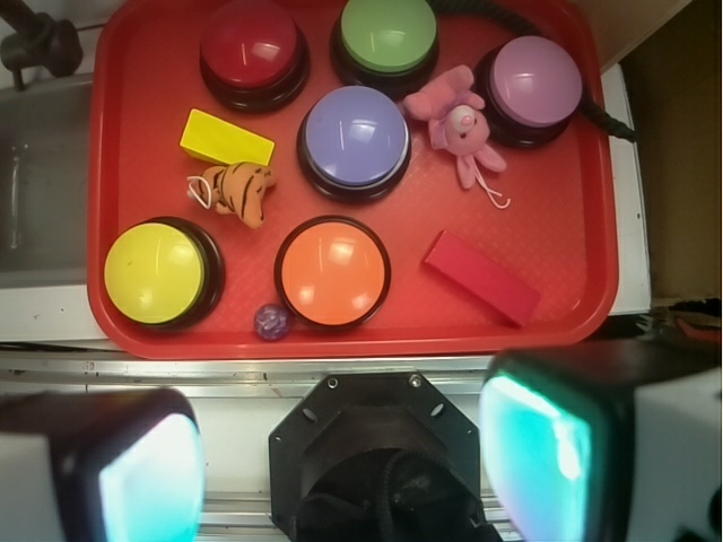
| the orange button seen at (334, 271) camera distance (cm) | 25.6 |
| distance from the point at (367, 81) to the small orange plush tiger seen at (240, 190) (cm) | 13.1 |
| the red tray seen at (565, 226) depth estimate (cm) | 29.6 |
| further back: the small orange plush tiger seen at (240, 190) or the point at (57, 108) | point at (57, 108) |
